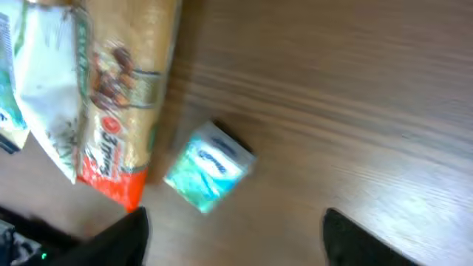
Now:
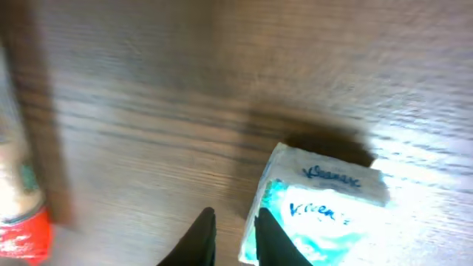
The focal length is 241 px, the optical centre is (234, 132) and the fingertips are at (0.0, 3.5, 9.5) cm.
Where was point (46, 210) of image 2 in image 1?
[147, 170]
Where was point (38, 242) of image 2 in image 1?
[132, 197]
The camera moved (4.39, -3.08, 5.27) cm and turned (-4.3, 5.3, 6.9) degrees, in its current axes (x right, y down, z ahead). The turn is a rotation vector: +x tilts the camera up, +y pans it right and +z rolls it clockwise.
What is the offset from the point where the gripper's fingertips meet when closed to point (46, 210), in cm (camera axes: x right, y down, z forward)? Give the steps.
Match in image 1: (147, 170)
Lens distortion: small
Without the rotation = (147, 170) rotated by (4.3, -5.3, -6.9) degrees = (126, 165)
Parallax in x = 126 - 46 = 80 px
Pixels from centre = 126 - 234 = -108 px
Depth = (focal length * move right - pixels from centre * move ahead) / parallax = (241 * 4.39 - (-108) * 5.27) / 80 = (1057.99 - (-569.16)) / 80 = 1627.15 / 80 = 20.3 cm
Right of the camera ≈ -16.1 cm
Down from the camera ≈ 6.8 cm
Offset = (right, down, depth) - fingertips = (-16.1, 6.8, 20.3) - (0.0, 3.5, 9.5) = (-16.1, 3.3, 10.8) cm
Between the fingers? no
